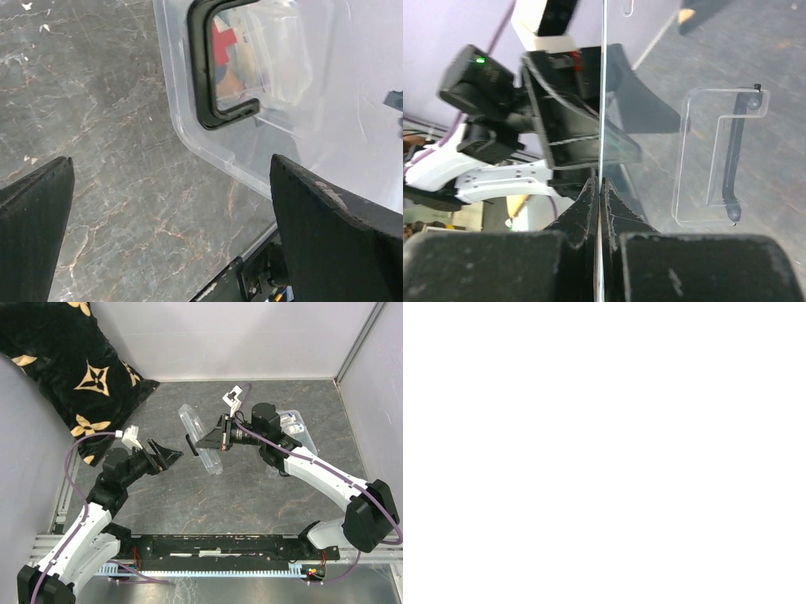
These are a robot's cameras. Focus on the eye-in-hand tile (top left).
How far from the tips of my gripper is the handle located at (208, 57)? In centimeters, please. 6.2 cm
